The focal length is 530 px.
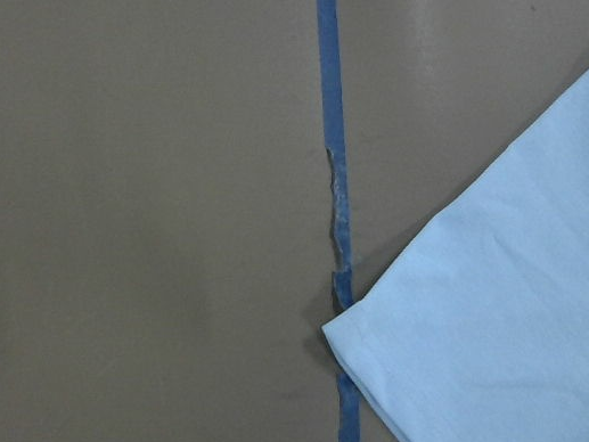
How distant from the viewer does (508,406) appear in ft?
0.85

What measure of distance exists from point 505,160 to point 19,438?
0.836ft

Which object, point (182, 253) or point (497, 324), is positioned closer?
point (182, 253)

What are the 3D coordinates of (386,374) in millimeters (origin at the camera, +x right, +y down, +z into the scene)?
(42, 69, 243)

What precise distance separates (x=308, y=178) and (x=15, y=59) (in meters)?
0.14

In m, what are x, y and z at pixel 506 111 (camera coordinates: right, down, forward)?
(0.111, -0.058, 0.282)

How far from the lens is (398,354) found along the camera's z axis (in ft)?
0.81

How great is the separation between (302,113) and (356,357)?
115mm

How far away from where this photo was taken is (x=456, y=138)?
10.68 inches

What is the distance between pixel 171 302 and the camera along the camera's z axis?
0.22 m

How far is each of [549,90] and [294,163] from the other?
0.15 metres

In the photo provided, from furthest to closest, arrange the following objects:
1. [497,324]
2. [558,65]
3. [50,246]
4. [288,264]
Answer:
[558,65], [497,324], [288,264], [50,246]

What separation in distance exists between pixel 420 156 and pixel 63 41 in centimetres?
17.4

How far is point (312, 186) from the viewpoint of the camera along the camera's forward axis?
0.25 m

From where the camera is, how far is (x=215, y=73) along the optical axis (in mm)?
242

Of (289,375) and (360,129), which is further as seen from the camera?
(360,129)

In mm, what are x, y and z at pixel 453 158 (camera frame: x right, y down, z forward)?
(80, -31, 269)

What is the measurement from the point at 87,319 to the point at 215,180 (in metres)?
0.08

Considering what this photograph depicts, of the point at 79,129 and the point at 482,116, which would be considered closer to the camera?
the point at 79,129

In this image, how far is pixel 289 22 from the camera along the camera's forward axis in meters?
0.26

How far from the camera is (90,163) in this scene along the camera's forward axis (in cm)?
22.2

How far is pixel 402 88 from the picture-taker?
0.27 meters

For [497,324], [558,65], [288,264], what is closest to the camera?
[288,264]
